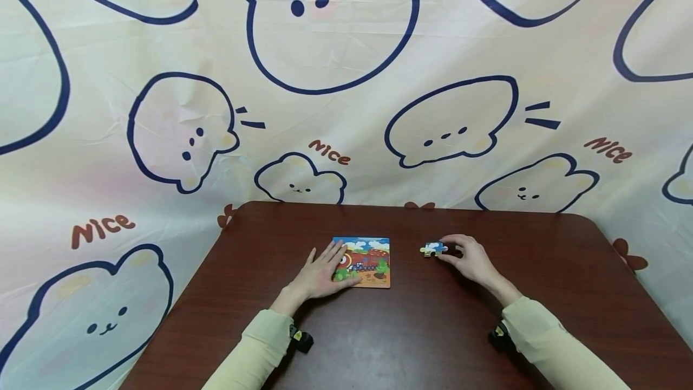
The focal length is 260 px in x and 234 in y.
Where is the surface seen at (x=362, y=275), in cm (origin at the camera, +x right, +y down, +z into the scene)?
(2.1, 20.3, 58.9)

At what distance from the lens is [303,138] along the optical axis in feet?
1.943

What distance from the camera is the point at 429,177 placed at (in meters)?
0.680

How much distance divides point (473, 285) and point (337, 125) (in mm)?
489

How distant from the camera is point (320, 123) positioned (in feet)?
1.827

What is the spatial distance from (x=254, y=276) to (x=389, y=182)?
419 mm

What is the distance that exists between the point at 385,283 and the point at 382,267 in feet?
0.136

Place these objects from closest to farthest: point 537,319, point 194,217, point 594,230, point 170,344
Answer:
point 537,319 → point 170,344 → point 194,217 → point 594,230

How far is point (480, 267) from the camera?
1.658 feet

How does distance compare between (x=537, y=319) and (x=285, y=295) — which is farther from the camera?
(x=285, y=295)

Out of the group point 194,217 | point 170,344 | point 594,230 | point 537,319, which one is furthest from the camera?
point 594,230

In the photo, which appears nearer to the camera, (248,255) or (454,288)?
(454,288)

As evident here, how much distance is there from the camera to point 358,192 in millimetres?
729

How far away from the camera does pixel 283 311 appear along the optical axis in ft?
1.514

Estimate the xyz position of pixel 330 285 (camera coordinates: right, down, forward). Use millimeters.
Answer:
(-46, 207, 537)

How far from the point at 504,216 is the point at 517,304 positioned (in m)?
0.344

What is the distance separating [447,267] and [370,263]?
0.588 ft

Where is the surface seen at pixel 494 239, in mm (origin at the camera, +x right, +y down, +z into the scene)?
(355, 123, 648)

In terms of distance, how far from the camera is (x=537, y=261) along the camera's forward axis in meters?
0.592

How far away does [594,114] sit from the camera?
502mm

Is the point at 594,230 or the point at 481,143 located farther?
the point at 594,230

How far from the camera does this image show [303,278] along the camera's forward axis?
0.538 m

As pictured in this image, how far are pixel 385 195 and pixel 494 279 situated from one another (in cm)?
34.9
